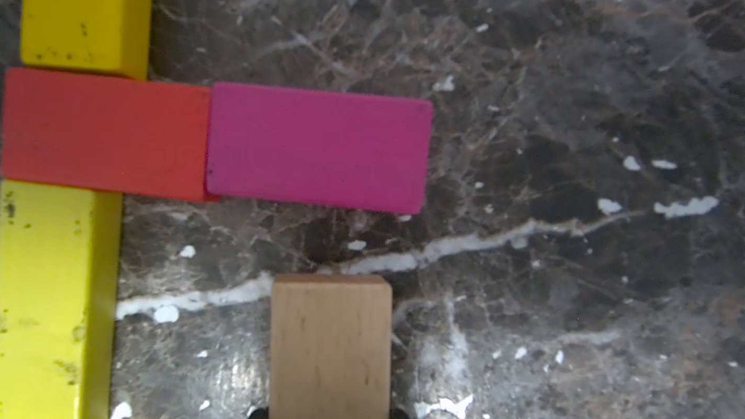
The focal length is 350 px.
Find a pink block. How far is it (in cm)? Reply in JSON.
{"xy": [297, 144], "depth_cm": 9.5}
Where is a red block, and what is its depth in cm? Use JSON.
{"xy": [109, 134], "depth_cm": 9.8}
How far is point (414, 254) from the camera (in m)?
0.11
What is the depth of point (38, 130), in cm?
9.9
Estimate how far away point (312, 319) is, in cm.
8.4
